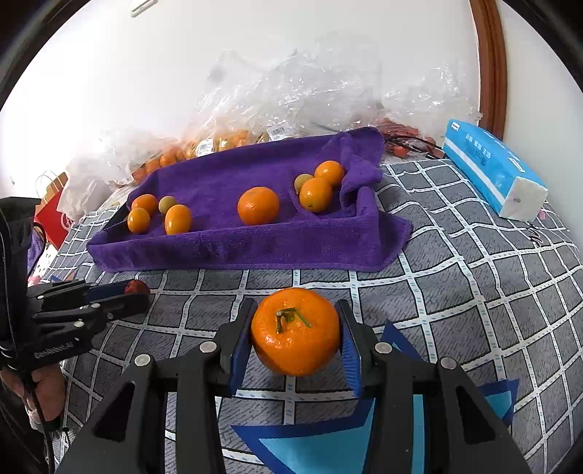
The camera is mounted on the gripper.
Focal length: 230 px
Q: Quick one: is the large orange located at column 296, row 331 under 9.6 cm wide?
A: yep
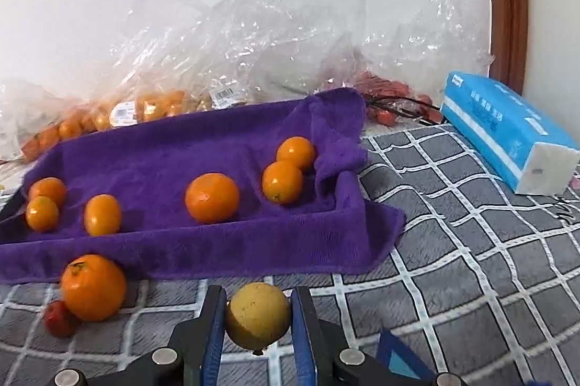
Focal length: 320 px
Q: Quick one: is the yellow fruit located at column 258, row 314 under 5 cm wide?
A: yep
